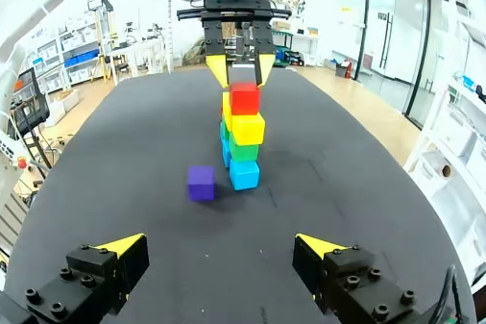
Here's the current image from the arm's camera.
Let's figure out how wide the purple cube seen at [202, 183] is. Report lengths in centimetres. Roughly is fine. 3 centimetres.
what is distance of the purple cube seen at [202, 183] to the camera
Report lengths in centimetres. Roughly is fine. 23 centimetres.
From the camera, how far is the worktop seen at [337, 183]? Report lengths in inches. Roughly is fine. 11 inches.
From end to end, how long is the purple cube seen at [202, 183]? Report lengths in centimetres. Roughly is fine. 4 centimetres.
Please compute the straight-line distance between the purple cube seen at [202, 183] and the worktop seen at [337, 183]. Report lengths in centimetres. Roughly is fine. 19 centimetres.
